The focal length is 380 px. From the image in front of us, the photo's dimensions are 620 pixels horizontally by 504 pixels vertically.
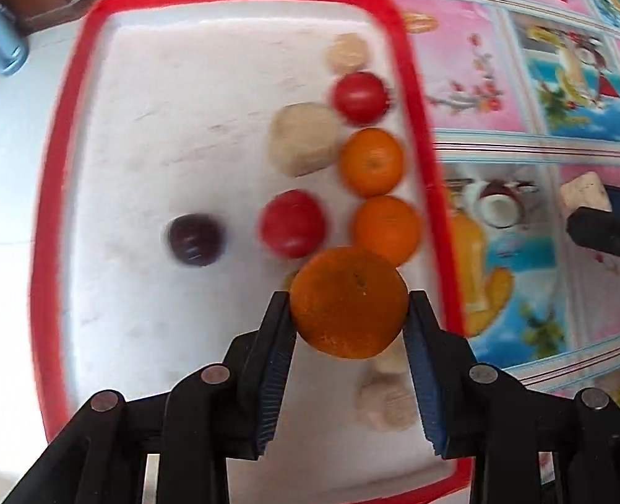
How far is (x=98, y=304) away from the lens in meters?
0.176

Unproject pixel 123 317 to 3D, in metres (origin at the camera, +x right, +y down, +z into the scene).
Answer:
(-0.095, 0.036, 0.177)

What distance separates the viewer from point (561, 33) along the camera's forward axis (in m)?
0.244

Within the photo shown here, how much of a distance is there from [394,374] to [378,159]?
0.107m

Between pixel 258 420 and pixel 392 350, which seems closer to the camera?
pixel 258 420

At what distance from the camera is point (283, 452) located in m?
0.171

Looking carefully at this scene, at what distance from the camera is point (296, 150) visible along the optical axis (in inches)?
6.90

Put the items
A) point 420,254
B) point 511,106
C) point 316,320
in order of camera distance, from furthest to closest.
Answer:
point 511,106, point 420,254, point 316,320

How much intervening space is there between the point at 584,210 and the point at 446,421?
0.126 meters

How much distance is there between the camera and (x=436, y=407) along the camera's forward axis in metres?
0.075

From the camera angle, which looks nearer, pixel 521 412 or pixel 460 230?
pixel 521 412

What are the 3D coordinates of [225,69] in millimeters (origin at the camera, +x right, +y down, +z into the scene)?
(-54, -109, 209)

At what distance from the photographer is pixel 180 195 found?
0.628 feet

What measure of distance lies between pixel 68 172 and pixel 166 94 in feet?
0.243

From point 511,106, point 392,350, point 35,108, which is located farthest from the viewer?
point 35,108

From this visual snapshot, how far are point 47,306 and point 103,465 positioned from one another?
0.450 ft

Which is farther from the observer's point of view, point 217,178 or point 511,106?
point 511,106

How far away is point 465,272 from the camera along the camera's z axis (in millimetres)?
201

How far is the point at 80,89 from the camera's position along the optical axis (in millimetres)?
182

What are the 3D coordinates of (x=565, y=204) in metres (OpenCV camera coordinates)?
(0.119, -0.019, 0.148)

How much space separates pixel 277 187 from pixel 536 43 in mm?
247

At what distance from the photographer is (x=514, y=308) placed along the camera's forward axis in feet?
0.647

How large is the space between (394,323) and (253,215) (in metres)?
0.108
